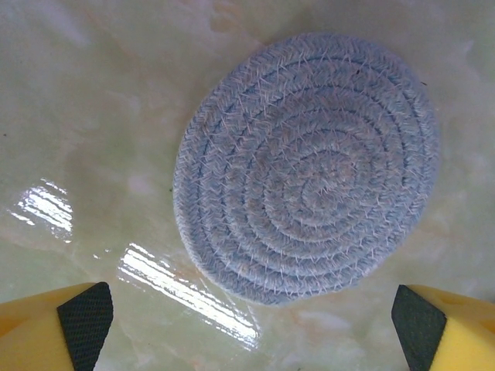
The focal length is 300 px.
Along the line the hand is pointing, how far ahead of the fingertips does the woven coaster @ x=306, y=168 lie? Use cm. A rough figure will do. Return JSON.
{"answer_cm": 3}
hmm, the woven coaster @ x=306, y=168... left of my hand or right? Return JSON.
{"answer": "right"}
